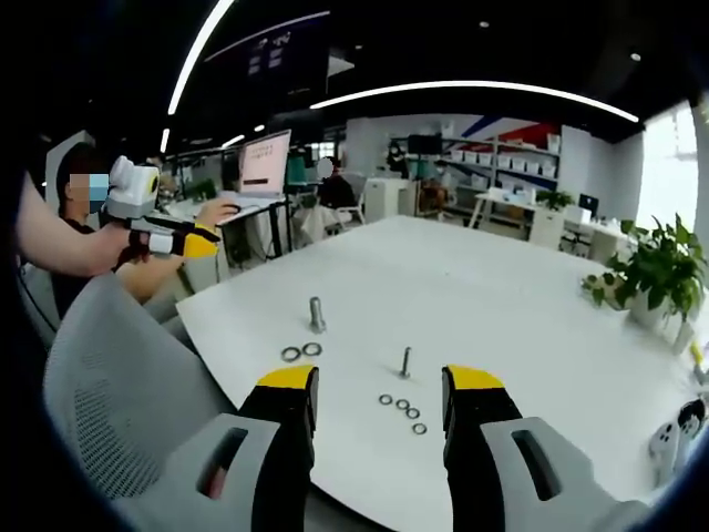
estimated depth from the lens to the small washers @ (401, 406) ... 0.28 m
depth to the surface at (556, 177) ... 3.53 m
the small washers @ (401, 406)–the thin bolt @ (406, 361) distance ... 0.07 m
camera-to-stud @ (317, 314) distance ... 0.41 m
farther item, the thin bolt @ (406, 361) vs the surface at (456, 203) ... The surface at (456, 203)
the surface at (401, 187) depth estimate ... 4.08 m
